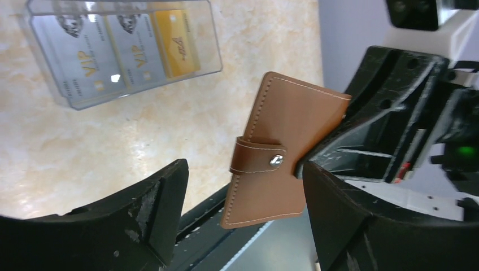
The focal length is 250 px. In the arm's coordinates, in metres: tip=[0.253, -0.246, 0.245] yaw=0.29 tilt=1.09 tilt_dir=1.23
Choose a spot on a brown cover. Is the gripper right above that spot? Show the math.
Brown cover: at (298, 110)
Going straight down, the gripper lands at: (243, 167)
Offset right in the picture ≈ 0.028 m
Offset up in the picture ≈ 0.034 m
Picture right, in the arm's axes = (cos(yaw), sin(yaw)) = (cos(0.29), sin(0.29)) = (0.958, 0.286)
Picture up, in the arm's axes = (-sin(yaw), cos(yaw)) = (-0.286, 0.958)
Move = offset right × picture right + offset up × picture up = 0.028 × (0.958, 0.286) + 0.034 × (-0.286, 0.958) = (0.017, 0.041) m
Target = tip + move = (0.253, -0.246) + (0.017, 0.041) = (0.270, -0.205) m
Length of the move = √(0.017² + 0.041²) = 0.044 m
Lined up (within 0.02 m)? 0.044 ≥ 0.02, so no
